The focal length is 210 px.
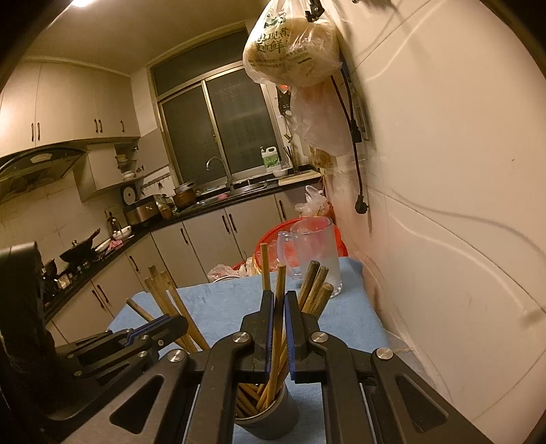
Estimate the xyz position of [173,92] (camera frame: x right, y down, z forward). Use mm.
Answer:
(-1065, -1543, 1583)

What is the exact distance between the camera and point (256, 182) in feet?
5.896

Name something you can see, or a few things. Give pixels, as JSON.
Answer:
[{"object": "light wooden chopstick", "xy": [280, 281]}]

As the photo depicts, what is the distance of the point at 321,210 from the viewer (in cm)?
117.5

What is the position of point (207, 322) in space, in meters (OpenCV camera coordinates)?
(-0.148, 0.176, 0.415)

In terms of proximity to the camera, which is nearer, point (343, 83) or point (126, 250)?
point (343, 83)

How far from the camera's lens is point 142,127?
1646 millimetres

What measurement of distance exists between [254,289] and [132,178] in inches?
79.79

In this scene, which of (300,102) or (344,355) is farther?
(300,102)

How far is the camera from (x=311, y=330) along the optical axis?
3.42 inches

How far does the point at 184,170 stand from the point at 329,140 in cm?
185.7

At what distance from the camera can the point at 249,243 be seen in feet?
5.037

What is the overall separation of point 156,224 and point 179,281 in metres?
0.553

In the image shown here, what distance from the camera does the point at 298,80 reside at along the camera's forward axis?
0.389 m

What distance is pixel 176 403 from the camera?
47 mm

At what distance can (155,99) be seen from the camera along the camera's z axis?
158.5cm

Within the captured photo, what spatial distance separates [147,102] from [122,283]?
182.1cm

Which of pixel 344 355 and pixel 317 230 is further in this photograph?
pixel 317 230
